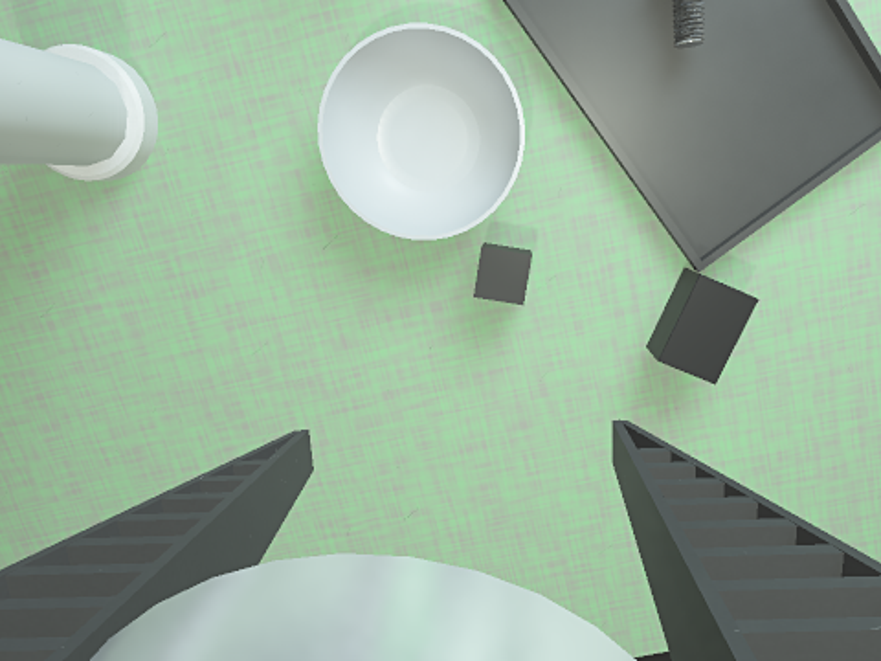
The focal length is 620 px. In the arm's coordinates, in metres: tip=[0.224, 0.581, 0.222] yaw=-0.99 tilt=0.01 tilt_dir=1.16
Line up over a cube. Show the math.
Cube: pixel (503, 274)
Spot straight below the gripper: (497, 282)
Error right in the picture ~ 0.005 m
Error up in the picture ~ 0.005 m
Picture right, in the arm's axes = (cos(yaw), sin(yaw)) = (cos(-0.99), sin(-0.99)) = (0.549, -0.836)
Picture up, in the arm's axes = (-sin(yaw), cos(yaw)) = (0.836, 0.549)
Move = error right * picture right + error up * picture up = 0.005 * (0.549, -0.836) + 0.005 * (0.836, 0.549) = (0.007, -0.001) m
Target = tip + move = (0.224, 0.581) + (0.007, -0.001) = (0.231, 0.580) m
Distance to move = sqrt(0.007**2 + (-0.001)**2) = 0.007 m
Lined up before the move (within 0.02 m)? 0.007 < 0.02, so yes
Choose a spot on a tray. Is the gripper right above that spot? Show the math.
Tray: pixel (720, 103)
Spot straight below the gripper: (497, 282)
Error right in the picture ~ 0.160 m
Error up in the picture ~ 0.116 m
Picture right, in the arm's axes = (cos(yaw), sin(yaw)) = (cos(-0.99), sin(-0.99)) = (0.549, -0.836)
Picture up, in the arm's axes = (-sin(yaw), cos(yaw)) = (0.836, 0.549)
Move = error right * picture right + error up * picture up = 0.160 * (0.549, -0.836) + 0.116 * (0.836, 0.549) = (0.185, -0.070) m
Target = tip + move = (0.224, 0.581) + (0.185, -0.070) = (0.409, 0.511) m
Distance to move = sqrt(0.185**2 + (-0.070)**2) = 0.198 m
Lined up (within 0.02 m)? 0.198 >= 0.02, so no
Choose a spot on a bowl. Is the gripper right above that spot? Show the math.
Bowl: pixel (421, 131)
Spot straight below the gripper: (497, 282)
Error right in the picture ~ -0.051 m
Error up in the picture ~ 0.105 m
Picture right, in the arm's axes = (cos(yaw), sin(yaw)) = (cos(-0.99), sin(-0.99)) = (0.549, -0.836)
Picture up, in the arm's axes = (-sin(yaw), cos(yaw)) = (0.836, 0.549)
Move = error right * picture right + error up * picture up = -0.051 * (0.549, -0.836) + 0.105 * (0.836, 0.549) = (0.060, 0.100) m
Target = tip + move = (0.224, 0.581) + (0.060, 0.100) = (0.284, 0.681) m
Distance to move = sqrt(0.060**2 + 0.100**2) = 0.117 m
Lined up (within 0.02 m)? 0.117 >= 0.02, so no
